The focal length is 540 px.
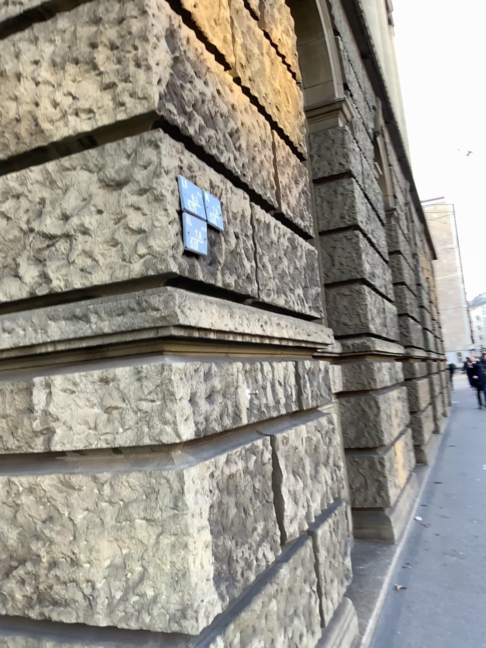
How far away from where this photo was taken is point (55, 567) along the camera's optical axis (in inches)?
66.0

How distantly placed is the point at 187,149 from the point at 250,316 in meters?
0.68

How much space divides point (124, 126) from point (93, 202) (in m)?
0.27

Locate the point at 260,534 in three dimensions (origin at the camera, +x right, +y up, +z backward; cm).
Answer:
(7, -80, -200)

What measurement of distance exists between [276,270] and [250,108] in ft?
2.59

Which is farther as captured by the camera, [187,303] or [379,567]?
[379,567]

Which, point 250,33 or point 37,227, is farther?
point 250,33

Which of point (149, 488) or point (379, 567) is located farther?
point (379, 567)

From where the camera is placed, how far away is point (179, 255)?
169cm

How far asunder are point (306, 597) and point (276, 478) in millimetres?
616

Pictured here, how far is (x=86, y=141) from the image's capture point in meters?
1.78

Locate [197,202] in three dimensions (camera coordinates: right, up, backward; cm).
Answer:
(-15, 39, -183)

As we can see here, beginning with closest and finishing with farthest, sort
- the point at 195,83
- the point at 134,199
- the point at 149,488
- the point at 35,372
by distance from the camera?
the point at 149,488, the point at 134,199, the point at 35,372, the point at 195,83

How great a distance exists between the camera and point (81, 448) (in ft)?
5.50

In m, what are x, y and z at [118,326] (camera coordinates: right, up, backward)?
(-0.37, -0.03, -1.63)

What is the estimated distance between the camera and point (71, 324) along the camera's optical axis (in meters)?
1.69

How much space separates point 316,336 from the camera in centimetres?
302

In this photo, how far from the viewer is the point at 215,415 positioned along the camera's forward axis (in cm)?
180

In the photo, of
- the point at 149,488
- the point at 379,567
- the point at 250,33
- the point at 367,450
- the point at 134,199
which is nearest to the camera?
the point at 149,488

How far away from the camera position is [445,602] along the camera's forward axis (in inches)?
140

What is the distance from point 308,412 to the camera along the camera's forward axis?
283 centimetres

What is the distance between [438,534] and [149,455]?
4009mm

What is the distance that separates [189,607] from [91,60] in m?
1.72
